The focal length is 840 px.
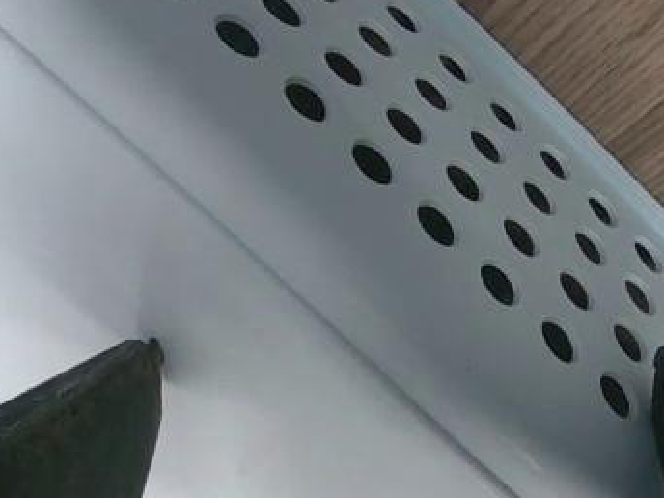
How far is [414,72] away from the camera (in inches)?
6.10

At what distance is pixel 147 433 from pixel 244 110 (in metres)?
0.058

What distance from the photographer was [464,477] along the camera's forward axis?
0.124 meters

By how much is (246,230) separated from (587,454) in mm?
61

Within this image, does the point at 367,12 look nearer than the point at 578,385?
No

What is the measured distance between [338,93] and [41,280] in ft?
0.188

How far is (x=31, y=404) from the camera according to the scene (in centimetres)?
11.2

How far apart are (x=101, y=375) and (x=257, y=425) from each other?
2.6 cm

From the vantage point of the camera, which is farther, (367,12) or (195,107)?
(367,12)

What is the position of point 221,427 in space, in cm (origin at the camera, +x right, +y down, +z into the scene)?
(-1.8, 2.9, 14.0)

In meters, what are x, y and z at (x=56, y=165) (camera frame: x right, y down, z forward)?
(-0.040, -0.012, 0.129)

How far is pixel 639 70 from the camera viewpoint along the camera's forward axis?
0.173m

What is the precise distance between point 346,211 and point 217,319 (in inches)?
1.03

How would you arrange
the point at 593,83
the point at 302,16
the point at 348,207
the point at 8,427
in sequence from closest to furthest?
the point at 8,427, the point at 348,207, the point at 302,16, the point at 593,83

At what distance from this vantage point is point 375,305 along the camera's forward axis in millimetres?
120

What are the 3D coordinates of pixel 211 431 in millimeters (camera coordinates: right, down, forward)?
(-20, 30, 141)

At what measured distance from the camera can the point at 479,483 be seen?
12.3 centimetres

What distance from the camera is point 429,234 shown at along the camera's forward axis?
0.428ft

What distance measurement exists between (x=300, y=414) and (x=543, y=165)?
7.3 cm

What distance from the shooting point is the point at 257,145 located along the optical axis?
120 millimetres

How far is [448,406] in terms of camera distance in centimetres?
12.0

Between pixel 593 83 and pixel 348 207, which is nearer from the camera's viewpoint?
pixel 348 207

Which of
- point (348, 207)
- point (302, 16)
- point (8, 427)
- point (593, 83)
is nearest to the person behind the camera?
point (8, 427)
